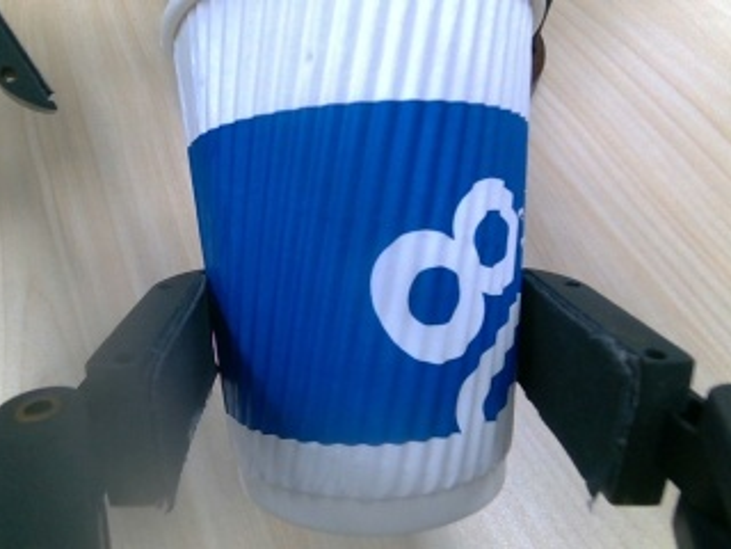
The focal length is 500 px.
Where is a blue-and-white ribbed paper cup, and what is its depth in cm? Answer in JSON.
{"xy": [355, 99], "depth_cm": 6.3}
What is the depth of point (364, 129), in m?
0.06
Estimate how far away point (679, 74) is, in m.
0.24
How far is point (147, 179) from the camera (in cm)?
21.8
